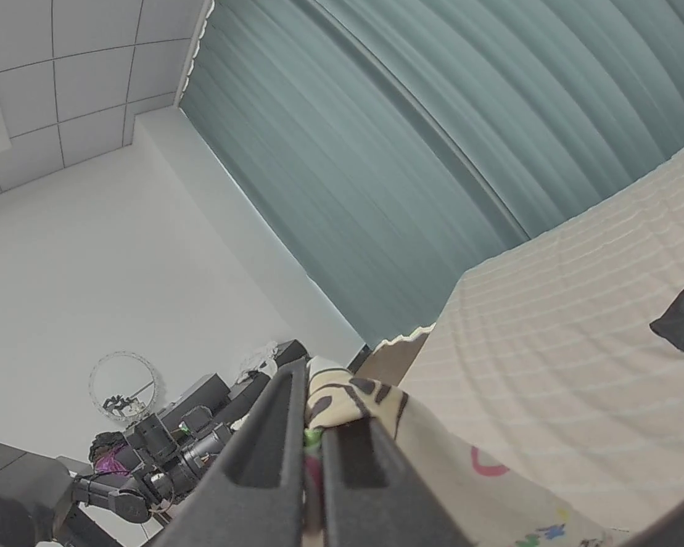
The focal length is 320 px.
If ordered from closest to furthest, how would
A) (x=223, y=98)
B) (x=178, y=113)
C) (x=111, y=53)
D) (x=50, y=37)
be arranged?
(x=50, y=37)
(x=111, y=53)
(x=223, y=98)
(x=178, y=113)

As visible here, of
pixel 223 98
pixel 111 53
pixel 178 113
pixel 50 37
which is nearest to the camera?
pixel 50 37

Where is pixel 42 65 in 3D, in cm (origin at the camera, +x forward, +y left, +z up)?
(117.0, 188.0, 120.0)

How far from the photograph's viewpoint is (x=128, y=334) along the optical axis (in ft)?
6.99

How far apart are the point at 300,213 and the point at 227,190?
755 mm

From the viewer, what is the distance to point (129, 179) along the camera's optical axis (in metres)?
2.44

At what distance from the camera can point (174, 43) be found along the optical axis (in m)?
1.86

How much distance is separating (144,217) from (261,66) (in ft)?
5.41

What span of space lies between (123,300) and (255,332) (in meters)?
1.10

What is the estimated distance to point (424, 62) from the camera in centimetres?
133.1

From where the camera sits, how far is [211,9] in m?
1.75

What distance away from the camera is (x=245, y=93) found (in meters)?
2.05

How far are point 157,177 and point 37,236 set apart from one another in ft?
3.91

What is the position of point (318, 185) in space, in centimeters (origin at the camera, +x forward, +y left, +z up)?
(216.4, 15.9, 60.5)

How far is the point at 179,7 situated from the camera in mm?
1564

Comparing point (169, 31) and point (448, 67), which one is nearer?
point (448, 67)

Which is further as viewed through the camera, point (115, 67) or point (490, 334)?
point (115, 67)

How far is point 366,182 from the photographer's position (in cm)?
193.3

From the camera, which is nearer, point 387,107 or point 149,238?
point 387,107

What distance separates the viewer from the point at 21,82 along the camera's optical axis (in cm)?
114.1

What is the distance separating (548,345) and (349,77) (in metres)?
1.59

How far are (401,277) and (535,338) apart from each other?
1349mm

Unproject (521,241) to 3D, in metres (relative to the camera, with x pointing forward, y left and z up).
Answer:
(1.590, -0.950, 0.133)
